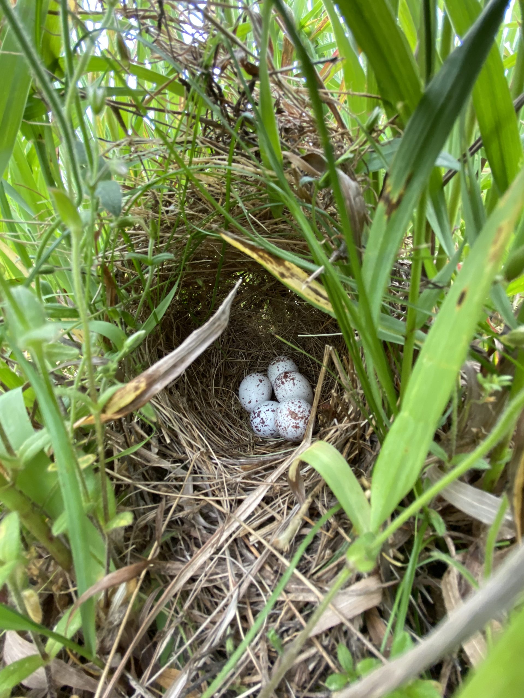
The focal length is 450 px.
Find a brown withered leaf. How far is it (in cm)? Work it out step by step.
Position in the image: (166, 367)
Edge pixels: (75, 426), (241, 282)
Size in pixels = √((241 - 75)² + (426 - 282)²) = 220 px
Actual size ≈ 7.4 cm
Distance = focal length × actual size / size in pixels = 450 × 7.4 / 220 = 15.1 cm
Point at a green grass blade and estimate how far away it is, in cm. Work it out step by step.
Position in the image: (68, 491)
Edge pixels: (17, 349), (93, 650)
Size in pixels = √((93 - 17)² + (650 - 349)²) = 310 px
Actual size ≈ 9.9 cm
Distance = focal length × actual size / size in pixels = 450 × 9.9 / 310 = 14.4 cm
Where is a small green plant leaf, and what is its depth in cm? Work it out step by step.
Position in the image: (340, 482)
Edge pixels: (314, 443), (369, 529)
Size in pixels = √((369 - 314)² + (529 - 443)²) = 102 px
Actual size ≈ 3.2 cm
Distance = focal length × actual size / size in pixels = 450 × 3.2 / 102 = 14.1 cm
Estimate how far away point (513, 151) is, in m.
0.15
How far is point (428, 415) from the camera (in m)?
0.12
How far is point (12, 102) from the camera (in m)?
0.18
